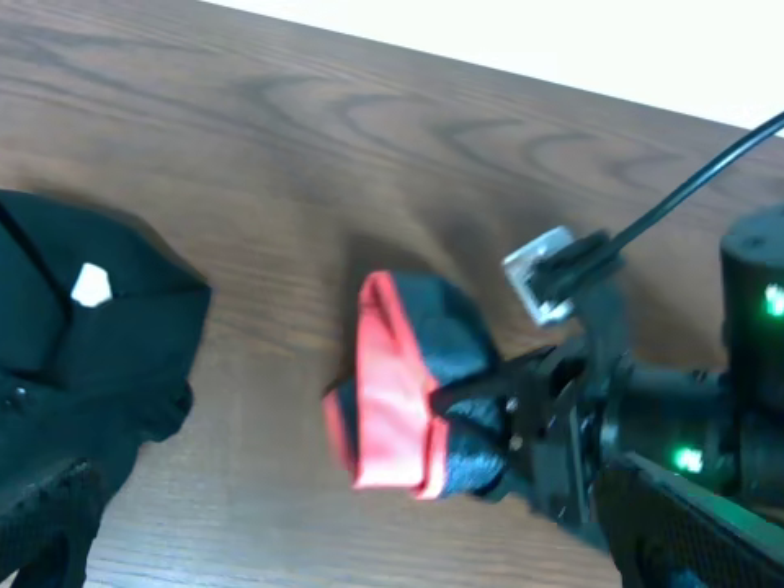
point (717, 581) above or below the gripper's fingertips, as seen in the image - Below.
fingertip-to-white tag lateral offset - Left 19.2 cm.
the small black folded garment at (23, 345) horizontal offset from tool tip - Left 21.6 cm.
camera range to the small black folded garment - 34.6 cm.
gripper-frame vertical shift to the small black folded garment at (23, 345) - Down 11.0 cm.
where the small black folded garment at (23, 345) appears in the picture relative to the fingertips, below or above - Above.
